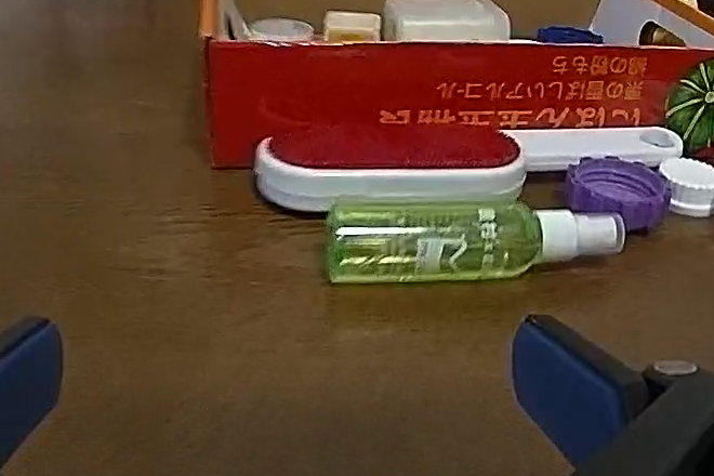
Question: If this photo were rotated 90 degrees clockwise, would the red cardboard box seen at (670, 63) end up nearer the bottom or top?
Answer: bottom

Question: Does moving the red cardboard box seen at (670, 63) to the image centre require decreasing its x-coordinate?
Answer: yes

